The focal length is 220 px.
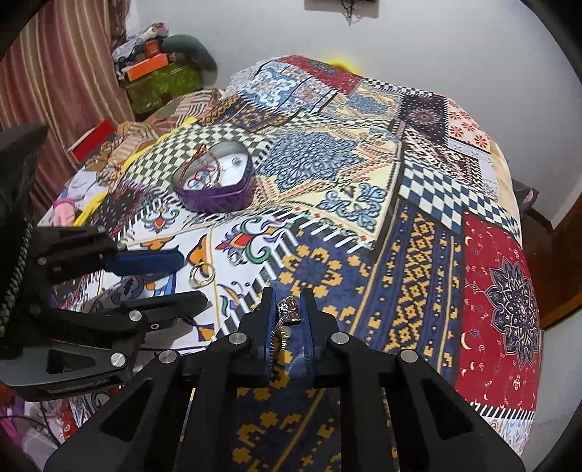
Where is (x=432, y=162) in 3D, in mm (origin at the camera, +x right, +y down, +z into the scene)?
(232, -121, 280)

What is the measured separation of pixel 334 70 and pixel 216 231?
69.9 centimetres

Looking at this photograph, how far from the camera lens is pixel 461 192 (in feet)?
0.686

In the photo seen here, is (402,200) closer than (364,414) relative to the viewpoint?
No

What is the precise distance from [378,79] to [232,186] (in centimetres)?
130.4

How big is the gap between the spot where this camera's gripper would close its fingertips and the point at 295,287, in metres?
0.016

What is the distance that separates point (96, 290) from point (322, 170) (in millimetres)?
288

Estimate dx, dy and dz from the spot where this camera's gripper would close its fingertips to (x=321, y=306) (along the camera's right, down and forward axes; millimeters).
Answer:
(22, 4, 2)

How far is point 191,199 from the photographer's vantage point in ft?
0.747

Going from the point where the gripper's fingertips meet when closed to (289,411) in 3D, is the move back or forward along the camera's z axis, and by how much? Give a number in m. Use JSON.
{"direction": "back", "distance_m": 0.042}

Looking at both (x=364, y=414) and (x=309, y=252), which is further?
(x=309, y=252)

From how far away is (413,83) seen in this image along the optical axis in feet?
2.891

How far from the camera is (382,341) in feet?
0.379

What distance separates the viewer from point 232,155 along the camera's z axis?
25.8cm

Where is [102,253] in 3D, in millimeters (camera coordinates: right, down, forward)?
(-122, 9, 115)

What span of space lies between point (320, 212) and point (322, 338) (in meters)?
0.115

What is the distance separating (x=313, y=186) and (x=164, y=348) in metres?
0.194

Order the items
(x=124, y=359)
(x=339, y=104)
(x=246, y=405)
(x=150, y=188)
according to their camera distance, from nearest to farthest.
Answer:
(x=124, y=359), (x=246, y=405), (x=150, y=188), (x=339, y=104)

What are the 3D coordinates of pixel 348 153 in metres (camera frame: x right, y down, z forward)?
(0.081, -0.108, 0.257)

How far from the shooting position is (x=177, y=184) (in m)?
0.237

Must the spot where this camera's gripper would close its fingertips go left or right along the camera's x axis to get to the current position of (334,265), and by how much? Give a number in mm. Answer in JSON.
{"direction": "right", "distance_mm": 35}

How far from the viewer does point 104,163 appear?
0.613 meters

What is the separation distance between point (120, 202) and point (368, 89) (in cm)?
70.6

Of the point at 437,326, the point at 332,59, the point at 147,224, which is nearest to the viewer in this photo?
the point at 437,326

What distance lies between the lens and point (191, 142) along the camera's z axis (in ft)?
1.034

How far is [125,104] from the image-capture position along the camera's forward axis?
116.4 centimetres

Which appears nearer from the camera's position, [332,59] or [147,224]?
[147,224]
